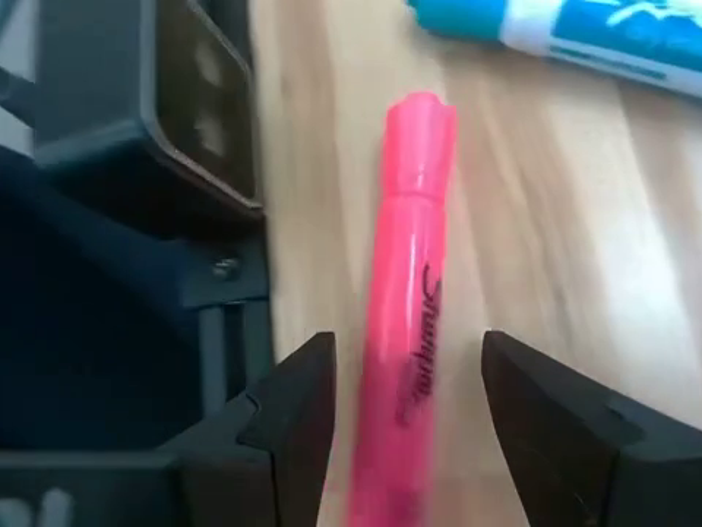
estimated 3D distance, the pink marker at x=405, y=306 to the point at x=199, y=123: 6.0 cm.
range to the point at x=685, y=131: 11.1 cm.
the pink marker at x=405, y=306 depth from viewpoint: 10.6 cm.
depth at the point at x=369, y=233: 12.2 cm.
